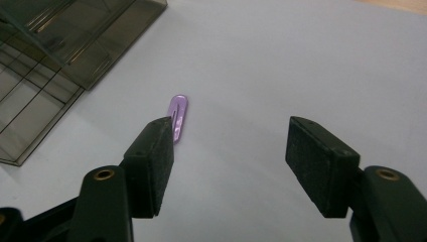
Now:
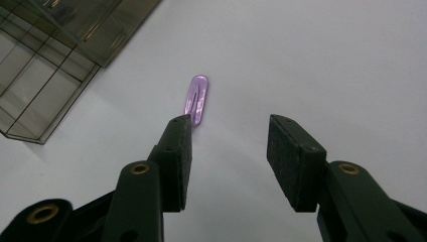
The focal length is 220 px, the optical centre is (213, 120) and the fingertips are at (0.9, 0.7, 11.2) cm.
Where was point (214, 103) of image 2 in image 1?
[193, 121]
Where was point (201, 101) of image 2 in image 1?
[180, 120]
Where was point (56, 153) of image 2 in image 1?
[33, 175]
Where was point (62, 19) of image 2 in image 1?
[52, 47]
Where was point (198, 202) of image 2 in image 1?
[177, 221]
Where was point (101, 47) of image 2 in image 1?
[86, 71]
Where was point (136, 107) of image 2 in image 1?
[117, 127]
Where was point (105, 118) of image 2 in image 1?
[85, 138]
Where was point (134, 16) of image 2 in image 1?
[119, 43]
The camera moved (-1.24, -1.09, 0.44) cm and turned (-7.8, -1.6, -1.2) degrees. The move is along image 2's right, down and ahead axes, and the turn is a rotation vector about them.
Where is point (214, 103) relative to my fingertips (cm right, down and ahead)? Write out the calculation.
Match in image 1: (193, 121)
Lens distortion: small
With the camera's turn undone = (193, 121) rotated by (7.8, 1.6, 1.2) degrees = (199, 91)
Disparity in x = 199 - 214 = -15 px
Pixels from centre = 199 - 213 = -14 px
Depth = (focal length · move right - pixels from centre · move ahead) / disparity = (220 · (-1.24) - (-14) · 0.44) / (-15) = (-272.8 - (-6.16)) / (-15) = -266.64 / (-15) = 17.8 cm
Right of the camera = (x - centre x) · depth / focal length = (214 - 213) · 17.8 / 220 = 0.1 cm
Down from the camera = (y - centre y) · depth / focal length = (103 - 120) · 17.8 / 220 = -1.4 cm
Offset = (right, down, depth) - fingertips = (0.1, -1.4, 17.8) - (0.9, 0.7, 11.2) = (-0.8, -2.1, 6.6) cm
Between the fingers? no
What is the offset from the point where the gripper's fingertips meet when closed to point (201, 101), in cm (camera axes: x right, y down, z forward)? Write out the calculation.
Match in image 1: (180, 120)
Lens distortion: small
With the camera's turn undone = (180, 120) rotated by (7.8, 1.6, 1.2) degrees = (186, 89)
Disparity in x = 186 - 201 = -15 px
Pixels from centre = 186 - 213 = -27 px
Depth = (focal length · move right - pixels from centre · move ahead) / disparity = (220 · (-1.24) - (-27) · 0.44) / (-15) = (-272.8 - (-11.88)) / (-15) = -260.92 / (-15) = 17.4 cm
Right of the camera = (x - centre x) · depth / focal length = (201 - 213) · 17.4 / 220 = -0.9 cm
Down from the camera = (y - centre y) · depth / focal length = (101 - 120) · 17.4 / 220 = -1.5 cm
Offset = (right, down, depth) - fingertips = (-0.9, -1.5, 17.4) - (0.9, 0.7, 11.2) = (-1.8, -2.2, 6.2) cm
Between the fingers? no
